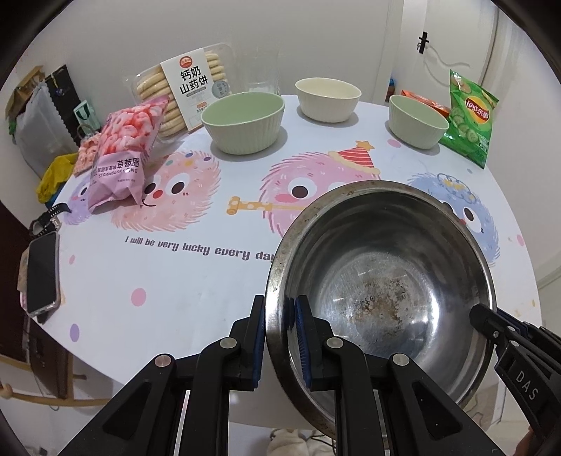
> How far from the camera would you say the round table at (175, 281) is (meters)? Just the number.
0.191
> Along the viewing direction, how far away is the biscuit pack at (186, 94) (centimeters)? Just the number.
26.9
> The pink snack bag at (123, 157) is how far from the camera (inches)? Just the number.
8.1
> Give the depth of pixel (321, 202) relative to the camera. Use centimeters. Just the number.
13.3
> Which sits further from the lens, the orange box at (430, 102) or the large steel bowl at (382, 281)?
orange box
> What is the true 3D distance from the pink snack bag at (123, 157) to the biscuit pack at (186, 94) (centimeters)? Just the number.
15.9
